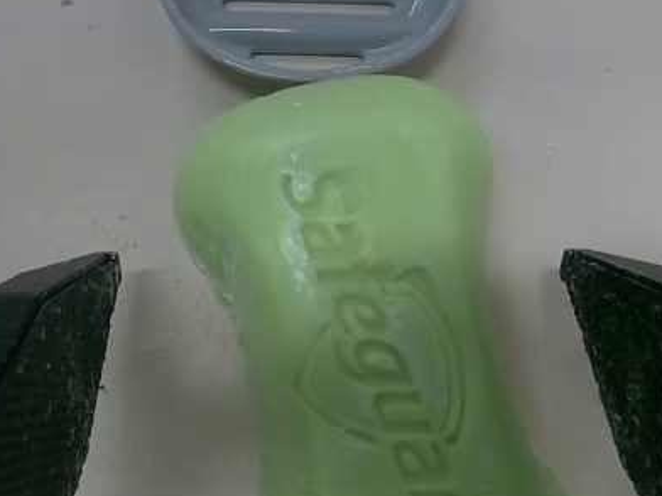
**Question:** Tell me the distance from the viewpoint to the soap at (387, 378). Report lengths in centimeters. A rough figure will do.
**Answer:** Close to 8 cm.

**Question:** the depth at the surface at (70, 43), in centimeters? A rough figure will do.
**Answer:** The depth is 11 cm.

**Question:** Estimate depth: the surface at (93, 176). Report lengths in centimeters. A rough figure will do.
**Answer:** 11 cm or so.

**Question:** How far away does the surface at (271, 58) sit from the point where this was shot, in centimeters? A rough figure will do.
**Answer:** Roughly 11 cm.

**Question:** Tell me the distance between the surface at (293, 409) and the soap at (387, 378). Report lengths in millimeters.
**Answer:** Best guess: 12 mm.

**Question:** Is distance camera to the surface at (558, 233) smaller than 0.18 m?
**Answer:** Yep.

